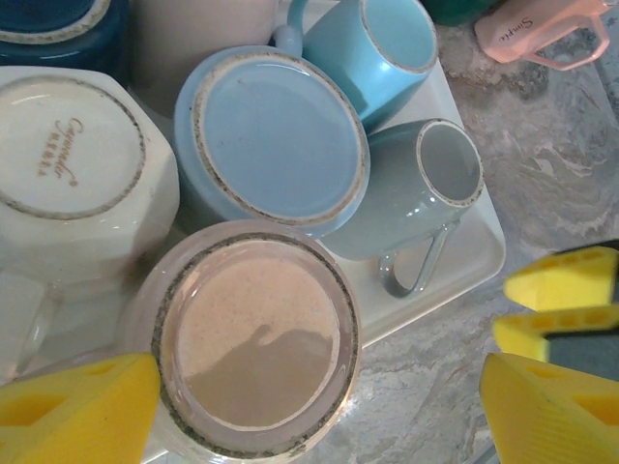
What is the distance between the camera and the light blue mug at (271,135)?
18.1 cm
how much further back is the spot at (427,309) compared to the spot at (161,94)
7.8 cm
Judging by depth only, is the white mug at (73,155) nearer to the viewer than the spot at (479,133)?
Yep
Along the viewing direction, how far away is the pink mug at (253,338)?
12.5 cm
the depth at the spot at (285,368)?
12.7 cm
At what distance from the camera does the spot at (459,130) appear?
21.8 cm
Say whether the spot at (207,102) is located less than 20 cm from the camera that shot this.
Yep
